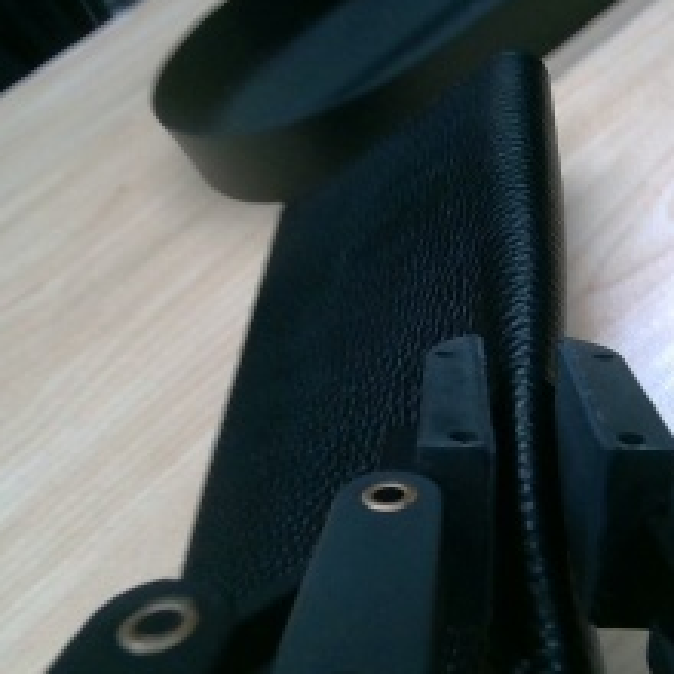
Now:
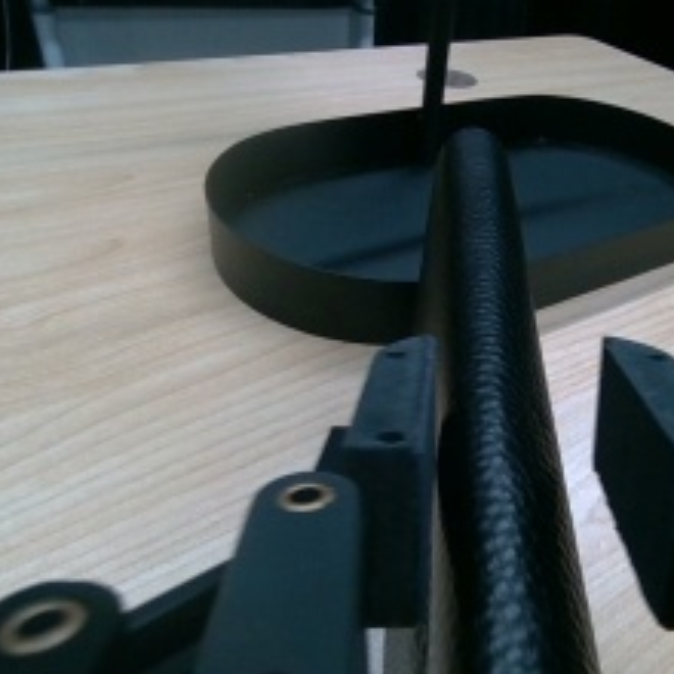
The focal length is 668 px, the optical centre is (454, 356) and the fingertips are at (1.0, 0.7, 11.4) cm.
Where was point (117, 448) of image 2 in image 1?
[132, 375]
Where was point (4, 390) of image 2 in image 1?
[47, 355]
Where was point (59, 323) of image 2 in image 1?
[83, 281]
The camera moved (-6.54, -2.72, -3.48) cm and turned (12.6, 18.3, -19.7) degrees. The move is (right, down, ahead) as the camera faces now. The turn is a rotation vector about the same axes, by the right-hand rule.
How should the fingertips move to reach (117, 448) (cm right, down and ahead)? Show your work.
In image 1: (132, 375)
Lens distortion: small
Corrected for the turn = (132, 375) rotated by (-12.6, -18.3, 19.7) degrees = (-206, 362)
Shift in x = -206 - 117 = -323 px
Pixels from centre = -206 - 454 = -660 px
Depth = (focal length * move right - pixels from centre * move ahead) / shift = (668 * (-6.54) - (-660) * (-3.48)) / (-323) = (-4368.72 - 2296.8) / (-323) = -6665.52 / (-323) = 20.6 cm
Right of the camera = (x - centre x) * depth / focal length = (117 - 454) * 20.6 / 668 = -10.4 cm
Down from the camera = (y - centre y) * depth / focal length = (448 - 356) * 20.6 / 668 = 2.8 cm
From the fingertips = (right, down, depth) - fingertips = (-10.4, 2.8, 20.6) - (1.0, 0.7, 11.4) = (-11.4, 2.1, 9.2) cm
Would the fingertips close on that exact spot? no
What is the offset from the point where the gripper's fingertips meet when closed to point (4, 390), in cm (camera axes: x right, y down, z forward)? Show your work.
In image 1: (47, 355)
Lens distortion: small
Corrected for the turn = (47, 355) rotated by (-12.6, -18.3, 19.7) degrees = (-321, 298)
Shift in x = -321 - 4 = -325 px
Pixels from centre = -321 - 454 = -775 px
Depth = (focal length * move right - pixels from centre * move ahead) / shift = (668 * (-6.54) - (-775) * (-3.48)) / (-325) = (-4368.72 - 2697) / (-325) = -7065.72 / (-325) = 21.7 cm
Right of the camera = (x - centre x) * depth / focal length = (4 - 454) * 21.7 / 668 = -14.6 cm
Down from the camera = (y - centre y) * depth / focal length = (390 - 356) * 21.7 / 668 = 1.1 cm
From the fingertips = (right, down, depth) - fingertips = (-14.6, 1.1, 21.7) - (1.0, 0.7, 11.4) = (-15.6, 0.4, 10.3) cm
Would the fingertips close on that exact spot? no
